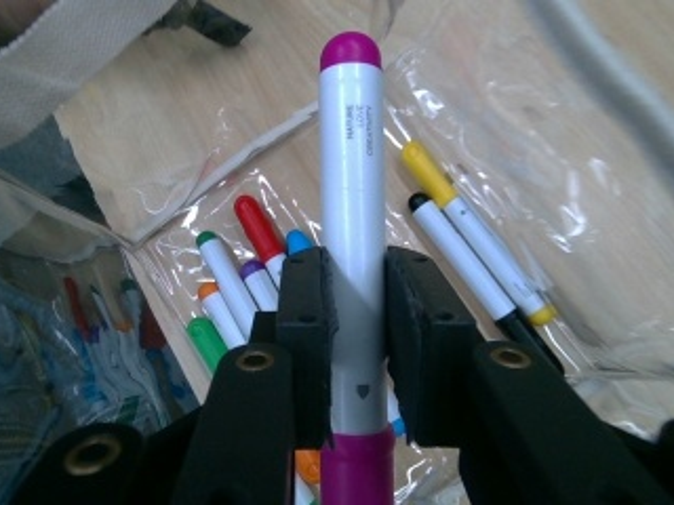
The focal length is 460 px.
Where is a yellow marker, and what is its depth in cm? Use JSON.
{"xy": [487, 247], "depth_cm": 26.8}
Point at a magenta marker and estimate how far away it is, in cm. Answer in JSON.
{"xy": [357, 461], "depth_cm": 10.1}
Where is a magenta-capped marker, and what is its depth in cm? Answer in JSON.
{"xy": [350, 47], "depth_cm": 11.7}
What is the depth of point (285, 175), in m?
0.305
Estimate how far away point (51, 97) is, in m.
0.160
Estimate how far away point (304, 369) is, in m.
0.076
